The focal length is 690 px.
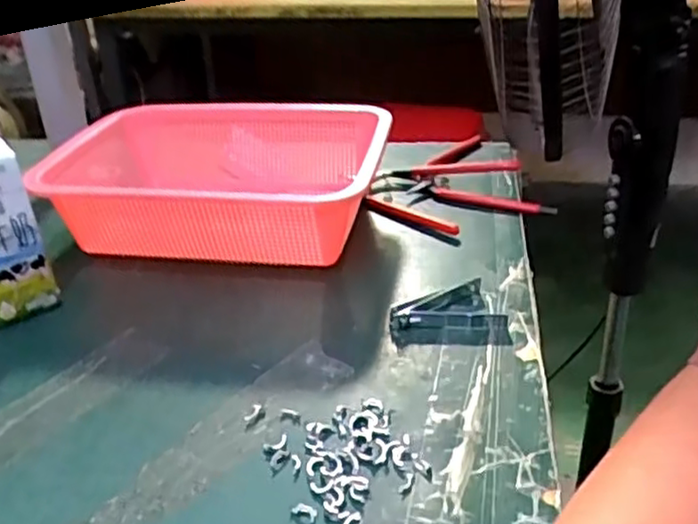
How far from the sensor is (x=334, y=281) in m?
0.524

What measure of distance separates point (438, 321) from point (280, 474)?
0.154 metres

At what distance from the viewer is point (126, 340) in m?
0.465

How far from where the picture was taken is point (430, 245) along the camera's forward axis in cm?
54.2

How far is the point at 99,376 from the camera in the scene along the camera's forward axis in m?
0.434

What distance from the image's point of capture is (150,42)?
5.454 ft

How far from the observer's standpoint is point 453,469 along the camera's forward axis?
0.353 meters

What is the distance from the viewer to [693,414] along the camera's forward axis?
0.288 metres

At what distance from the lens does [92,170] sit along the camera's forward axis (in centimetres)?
67.4

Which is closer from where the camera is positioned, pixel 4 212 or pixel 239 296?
pixel 4 212

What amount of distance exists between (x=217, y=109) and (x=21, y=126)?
0.664 ft

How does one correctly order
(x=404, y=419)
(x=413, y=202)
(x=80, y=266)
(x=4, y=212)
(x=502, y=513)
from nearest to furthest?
(x=502, y=513)
(x=404, y=419)
(x=4, y=212)
(x=80, y=266)
(x=413, y=202)

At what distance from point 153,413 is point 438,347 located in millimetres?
177

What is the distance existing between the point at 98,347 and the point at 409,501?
24.0 cm

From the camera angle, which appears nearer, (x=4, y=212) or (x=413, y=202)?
(x=4, y=212)

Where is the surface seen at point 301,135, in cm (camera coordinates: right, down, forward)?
(-4.4, -11.7, 63.7)

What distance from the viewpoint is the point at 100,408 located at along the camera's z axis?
1.333 feet

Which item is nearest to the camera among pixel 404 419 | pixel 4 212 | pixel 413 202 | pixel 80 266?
pixel 404 419

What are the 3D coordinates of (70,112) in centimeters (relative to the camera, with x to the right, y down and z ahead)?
(-27.2, -14.6, 67.4)

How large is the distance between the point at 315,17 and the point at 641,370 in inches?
45.73

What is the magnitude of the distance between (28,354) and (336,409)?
8.60 inches

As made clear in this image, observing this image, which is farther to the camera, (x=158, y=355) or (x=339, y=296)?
(x=339, y=296)

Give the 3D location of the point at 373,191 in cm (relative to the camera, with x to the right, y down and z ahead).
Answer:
(2.2, -6.5, 63.6)
